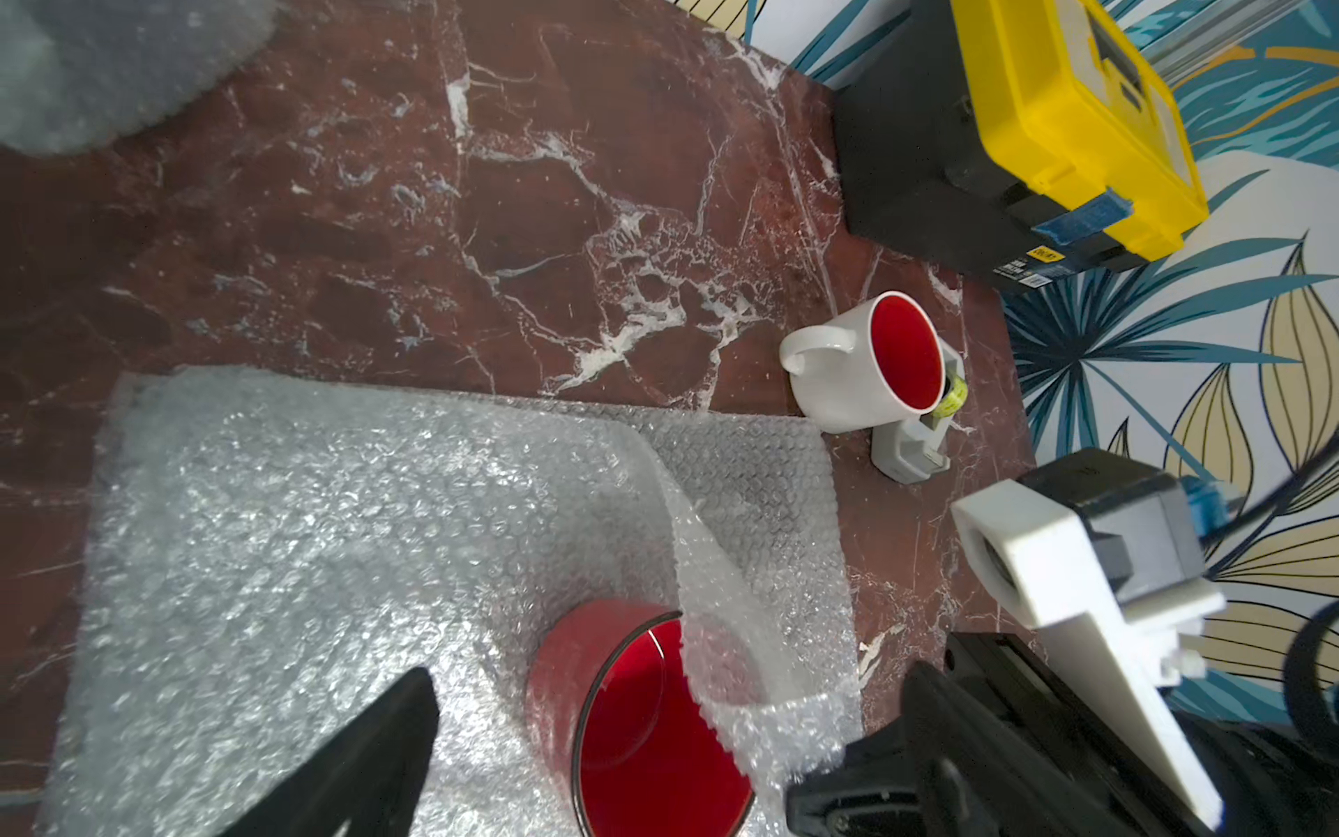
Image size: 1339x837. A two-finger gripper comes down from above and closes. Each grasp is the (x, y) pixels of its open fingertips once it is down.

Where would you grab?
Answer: [[837, 306], [869, 432]]

